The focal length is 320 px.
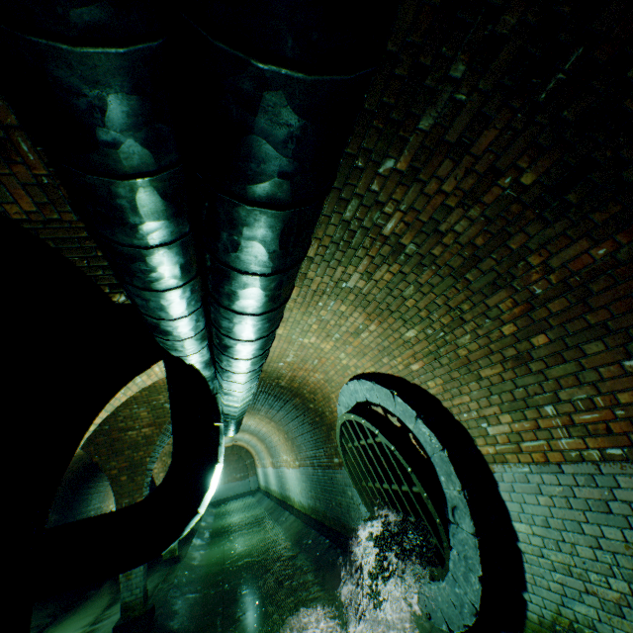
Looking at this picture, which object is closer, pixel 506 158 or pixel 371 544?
pixel 506 158

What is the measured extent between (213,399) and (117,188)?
323cm

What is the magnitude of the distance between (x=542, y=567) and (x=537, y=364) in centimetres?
199

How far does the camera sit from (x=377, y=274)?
3336 mm

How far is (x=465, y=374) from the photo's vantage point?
3.42 metres

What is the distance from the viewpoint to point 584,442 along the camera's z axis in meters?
2.48

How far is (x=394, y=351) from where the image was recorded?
13.8ft

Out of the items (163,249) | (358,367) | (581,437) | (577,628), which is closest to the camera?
(163,249)

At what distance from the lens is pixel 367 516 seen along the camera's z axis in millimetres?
5938

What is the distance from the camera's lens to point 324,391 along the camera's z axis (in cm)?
684

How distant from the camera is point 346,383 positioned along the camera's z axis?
552 cm

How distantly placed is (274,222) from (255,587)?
10.3 metres

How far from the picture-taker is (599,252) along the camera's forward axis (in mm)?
2020

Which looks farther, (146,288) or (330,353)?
(330,353)

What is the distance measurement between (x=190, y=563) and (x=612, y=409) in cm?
1311

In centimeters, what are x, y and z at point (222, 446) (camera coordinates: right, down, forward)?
(-122, 169, 410)

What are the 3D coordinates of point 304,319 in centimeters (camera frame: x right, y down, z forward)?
(-18, 5, 467)

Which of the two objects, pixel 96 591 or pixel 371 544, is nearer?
pixel 371 544

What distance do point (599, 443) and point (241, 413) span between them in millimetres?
5639

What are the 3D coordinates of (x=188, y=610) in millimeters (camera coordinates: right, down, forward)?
(-2959, 6798, 7312)

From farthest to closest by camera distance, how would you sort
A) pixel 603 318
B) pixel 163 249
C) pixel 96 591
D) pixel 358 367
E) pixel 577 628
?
pixel 96 591
pixel 358 367
pixel 577 628
pixel 603 318
pixel 163 249

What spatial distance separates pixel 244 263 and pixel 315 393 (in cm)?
610

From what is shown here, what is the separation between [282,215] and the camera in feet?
4.27
